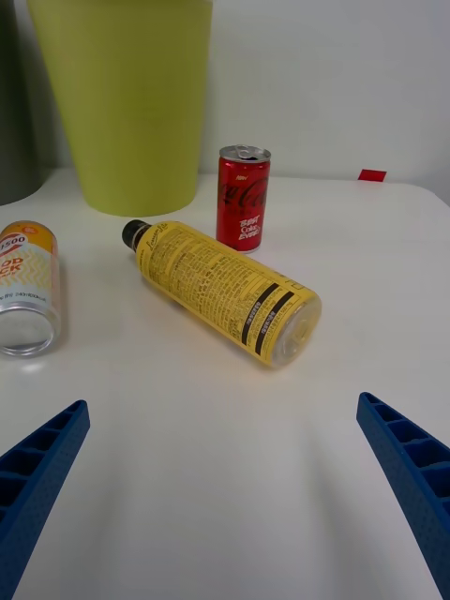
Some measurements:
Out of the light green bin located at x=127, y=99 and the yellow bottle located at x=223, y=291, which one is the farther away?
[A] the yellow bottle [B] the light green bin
[B]
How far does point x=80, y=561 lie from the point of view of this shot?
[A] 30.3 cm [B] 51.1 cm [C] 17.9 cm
[C]
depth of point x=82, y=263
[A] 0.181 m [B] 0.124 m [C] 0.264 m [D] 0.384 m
[D]
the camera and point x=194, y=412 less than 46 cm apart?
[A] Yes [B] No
[A]
